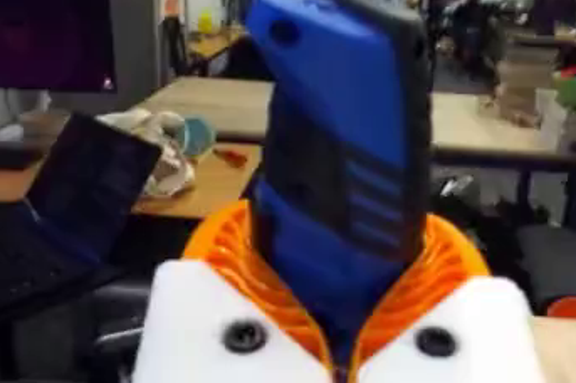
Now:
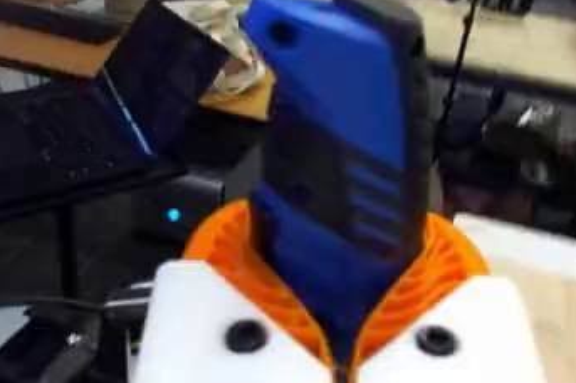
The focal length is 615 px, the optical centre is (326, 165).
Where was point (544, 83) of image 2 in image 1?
[461, 149]
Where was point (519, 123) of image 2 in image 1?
[443, 193]
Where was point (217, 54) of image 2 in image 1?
[149, 156]
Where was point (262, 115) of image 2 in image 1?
[197, 213]
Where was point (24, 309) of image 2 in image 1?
out of view
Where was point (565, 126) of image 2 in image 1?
[484, 192]
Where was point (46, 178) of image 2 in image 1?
out of view
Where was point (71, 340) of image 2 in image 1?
out of view
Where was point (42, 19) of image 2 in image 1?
out of view
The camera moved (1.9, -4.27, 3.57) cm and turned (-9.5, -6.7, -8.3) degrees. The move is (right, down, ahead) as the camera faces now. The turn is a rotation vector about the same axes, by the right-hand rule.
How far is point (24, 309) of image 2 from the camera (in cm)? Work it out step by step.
Same point in image 1: out of view, so can't triangulate
Estimated depth ≈ 41.2 cm
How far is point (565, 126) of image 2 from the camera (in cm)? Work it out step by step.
Same point in image 1: (484, 192)
Lens distortion: small
Corrected for the turn = (484, 192) rotated by (9.5, 6.7, 8.3) degrees = (566, 118)
Shift in y = 118 − 126 = -8 px, too small to triangulate
Estimated depth ≈ 234.6 cm
